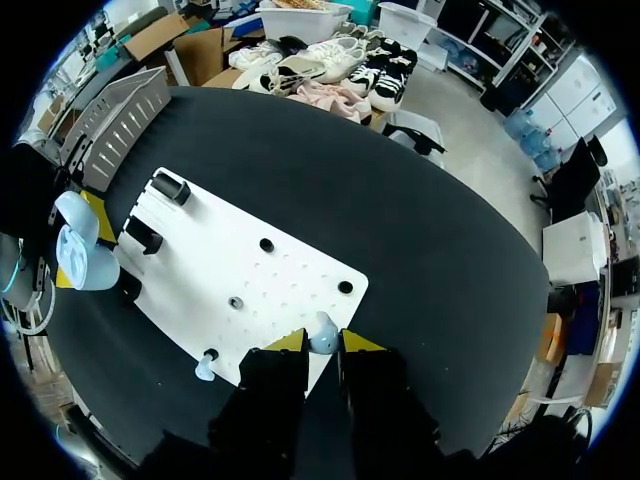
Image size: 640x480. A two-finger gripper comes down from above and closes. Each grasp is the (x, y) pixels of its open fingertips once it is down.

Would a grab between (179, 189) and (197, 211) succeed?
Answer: Yes

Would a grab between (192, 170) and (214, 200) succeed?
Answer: No

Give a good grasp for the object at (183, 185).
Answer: [[177, 186], [201, 214]]

